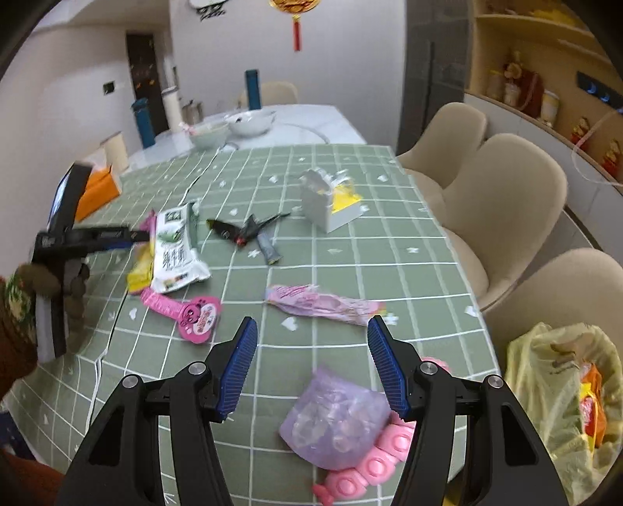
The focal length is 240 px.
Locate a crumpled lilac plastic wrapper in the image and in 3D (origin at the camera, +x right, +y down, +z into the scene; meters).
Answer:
(335, 422), at (0.018, 0.129, 0.160)

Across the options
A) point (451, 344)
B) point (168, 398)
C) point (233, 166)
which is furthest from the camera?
point (233, 166)

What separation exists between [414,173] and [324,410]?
1.236 metres

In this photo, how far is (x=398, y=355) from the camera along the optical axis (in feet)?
0.277

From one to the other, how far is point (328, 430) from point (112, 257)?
0.399 metres

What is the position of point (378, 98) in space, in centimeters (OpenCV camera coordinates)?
(53.4, -131.7, 156.5)

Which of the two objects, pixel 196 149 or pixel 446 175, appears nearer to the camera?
pixel 196 149

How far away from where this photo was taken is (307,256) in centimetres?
28.5

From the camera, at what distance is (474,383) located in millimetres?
66

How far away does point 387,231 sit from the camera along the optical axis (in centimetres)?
31.4

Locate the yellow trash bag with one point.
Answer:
[565,409]

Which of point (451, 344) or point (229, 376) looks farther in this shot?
point (451, 344)

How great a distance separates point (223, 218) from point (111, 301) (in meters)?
0.213

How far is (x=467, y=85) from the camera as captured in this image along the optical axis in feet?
2.514

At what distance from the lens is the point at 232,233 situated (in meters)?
0.297

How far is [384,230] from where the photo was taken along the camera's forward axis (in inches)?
12.41

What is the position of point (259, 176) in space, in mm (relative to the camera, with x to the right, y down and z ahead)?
(-100, -161, 433)

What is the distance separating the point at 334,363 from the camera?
0.197m

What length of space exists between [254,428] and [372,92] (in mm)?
2089
